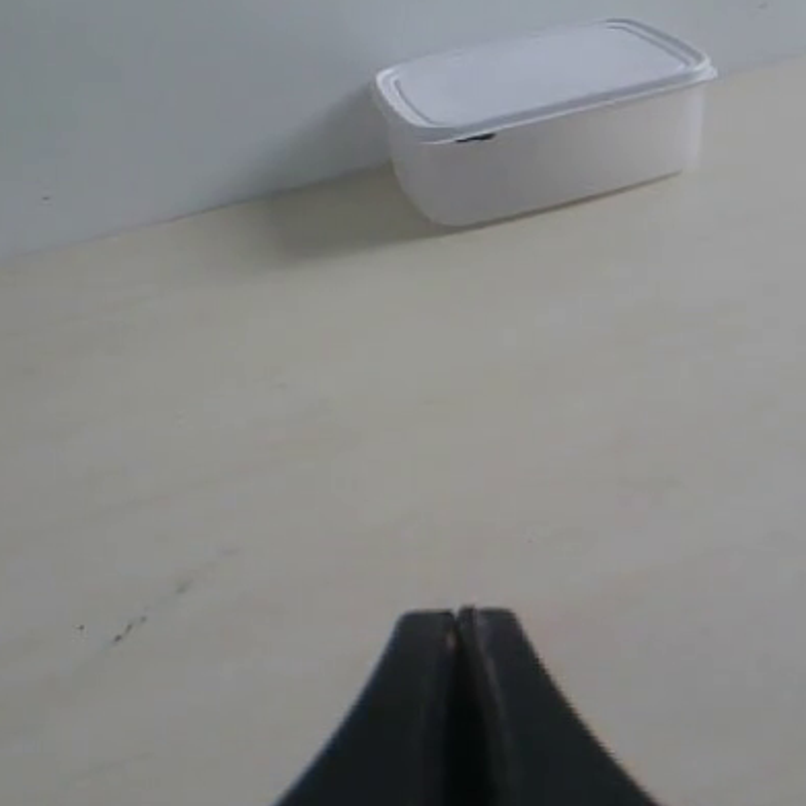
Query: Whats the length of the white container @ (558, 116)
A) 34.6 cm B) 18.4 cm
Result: B)
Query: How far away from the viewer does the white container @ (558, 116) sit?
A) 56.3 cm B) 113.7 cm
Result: A)
